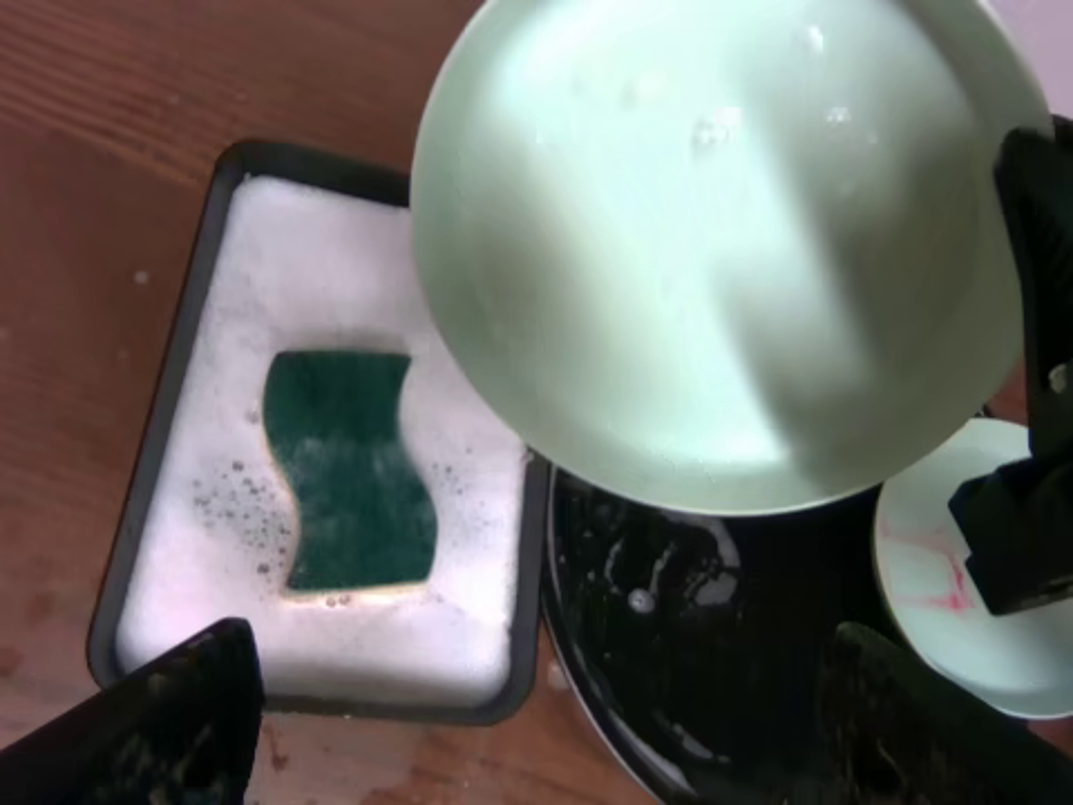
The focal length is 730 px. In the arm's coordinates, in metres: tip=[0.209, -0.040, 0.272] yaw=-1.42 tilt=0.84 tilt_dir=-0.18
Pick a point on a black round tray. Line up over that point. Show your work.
Black round tray: pixel (714, 638)
Going straight down, the gripper lands at: (342, 647)
Offset right in the image ≈ 0.203 m
Offset up in the image ≈ 0.006 m
Image right, in the arm's axes = (cos(yaw), sin(yaw)) = (cos(-1.42), sin(-1.42)) = (0.150, -0.989)
Image up, in the arm's axes = (-sin(yaw), cos(yaw)) = (0.989, 0.150)
Move = offset right × image right + offset up × image up = 0.203 × (0.150, -0.989) + 0.006 × (0.989, 0.150) = (0.036, -0.200) m
New position = tip + move = (0.209, -0.040) + (0.036, -0.200) = (0.245, -0.240) m
Length of the move = √(0.036² + (-0.200)²) = 0.203 m
Lined up before moving (within 0.02 m)? 0.203 ≥ 0.02, so no
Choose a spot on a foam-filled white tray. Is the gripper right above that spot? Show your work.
Foam-filled white tray: pixel (150, 448)
Going straight down, the gripper lands at: (342, 647)
Offset right in the image ≈ -0.093 m
Offset up in the image ≈ 0.085 m
Image right, in the arm's axes = (cos(yaw), sin(yaw)) = (cos(-1.42), sin(-1.42)) = (0.150, -0.989)
Image up, in the arm's axes = (-sin(yaw), cos(yaw)) = (0.989, 0.150)
Move = offset right × image right + offset up × image up = -0.093 × (0.150, -0.989) + 0.085 × (0.989, 0.150) = (0.070, 0.105) m
New position = tip + move = (0.209, -0.040) + (0.070, 0.105) = (0.279, 0.065) m
Length of the move = √(0.070² + 0.105²) = 0.126 m
Lined up (within 0.02 m)? 0.126 ≥ 0.02, so no
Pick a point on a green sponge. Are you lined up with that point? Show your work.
Green sponge: pixel (349, 468)
Going straight down, the gripper lands at: (342, 647)
Offset right in the image ≈ -0.005 m
Offset up in the image ≈ 0.081 m
Image right, in the arm's axes = (cos(yaw), sin(yaw)) = (cos(-1.42), sin(-1.42)) = (0.150, -0.989)
Image up, in the arm's axes = (-sin(yaw), cos(yaw)) = (0.989, 0.150)
Move = offset right × image right + offset up × image up = -0.005 × (0.150, -0.989) + 0.081 × (0.989, 0.150) = (0.079, 0.017) m
New position = tip + move = (0.209, -0.040) + (0.079, 0.017) = (0.288, -0.023) m
Length of the move = √(0.079² + 0.017²) = 0.081 m
Lined up (within 0.02 m)? 0.081 ≥ 0.02, so no
